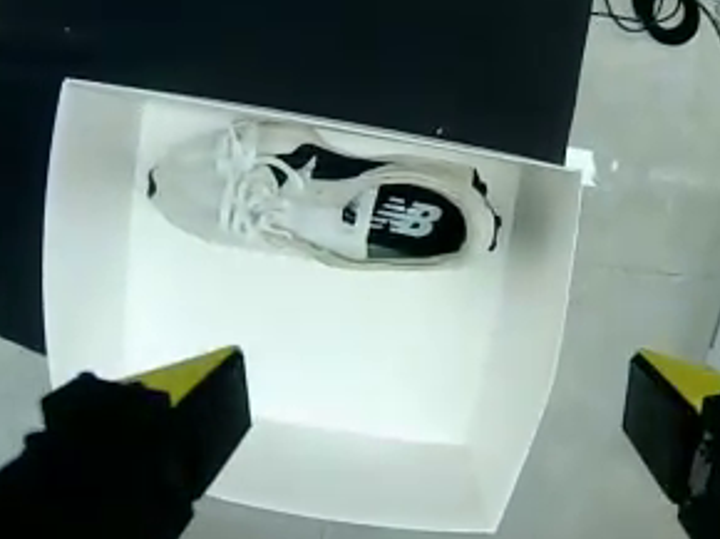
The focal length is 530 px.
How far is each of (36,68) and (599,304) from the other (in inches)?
51.64

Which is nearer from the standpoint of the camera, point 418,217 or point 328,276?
point 418,217

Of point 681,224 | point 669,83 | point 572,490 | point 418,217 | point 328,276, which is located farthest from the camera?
point 572,490

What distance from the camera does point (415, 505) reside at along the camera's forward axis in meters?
0.423

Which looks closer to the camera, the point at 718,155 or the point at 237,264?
the point at 237,264

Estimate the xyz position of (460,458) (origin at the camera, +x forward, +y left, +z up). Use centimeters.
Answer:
(50.1, -9.5, -19.4)

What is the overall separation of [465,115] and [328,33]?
5.68 inches

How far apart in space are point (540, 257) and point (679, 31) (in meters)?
1.148

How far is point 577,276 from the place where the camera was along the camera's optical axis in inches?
49.63

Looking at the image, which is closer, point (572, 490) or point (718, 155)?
point (718, 155)

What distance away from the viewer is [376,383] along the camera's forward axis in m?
0.509

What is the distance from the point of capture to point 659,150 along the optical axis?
116.8 centimetres

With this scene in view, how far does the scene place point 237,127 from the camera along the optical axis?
1.321 feet

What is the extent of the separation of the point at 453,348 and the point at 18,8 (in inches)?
23.34

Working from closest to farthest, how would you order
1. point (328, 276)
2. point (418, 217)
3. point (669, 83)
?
1. point (418, 217)
2. point (328, 276)
3. point (669, 83)

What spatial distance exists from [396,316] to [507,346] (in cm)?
10.8

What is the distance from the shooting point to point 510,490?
38.3cm

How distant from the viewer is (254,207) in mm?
392

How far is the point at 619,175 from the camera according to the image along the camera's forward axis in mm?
1191

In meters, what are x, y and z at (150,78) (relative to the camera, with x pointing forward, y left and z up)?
(0.451, 0.207, 0.173)

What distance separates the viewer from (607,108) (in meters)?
1.151

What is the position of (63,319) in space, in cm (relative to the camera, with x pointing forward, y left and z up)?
(38.4, 24.5, -5.1)

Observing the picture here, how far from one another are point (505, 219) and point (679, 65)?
3.473 ft
